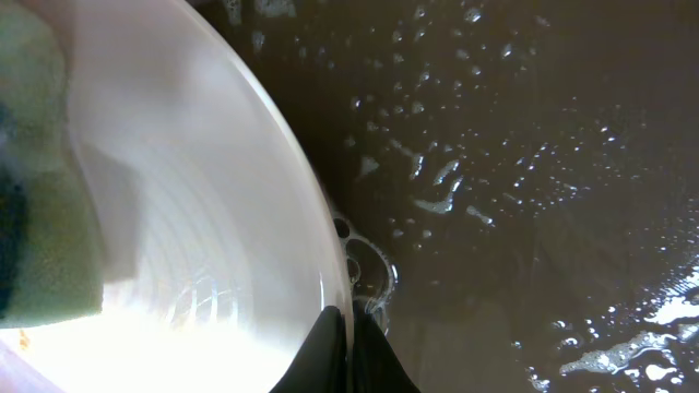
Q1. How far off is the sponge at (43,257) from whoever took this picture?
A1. roughly 0.12 metres

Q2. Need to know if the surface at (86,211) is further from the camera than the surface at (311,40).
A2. yes

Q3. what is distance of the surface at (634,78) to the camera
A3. roughly 0.07 metres

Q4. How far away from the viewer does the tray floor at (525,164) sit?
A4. roughly 0.08 metres

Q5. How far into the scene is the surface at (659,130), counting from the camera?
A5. roughly 0.07 metres

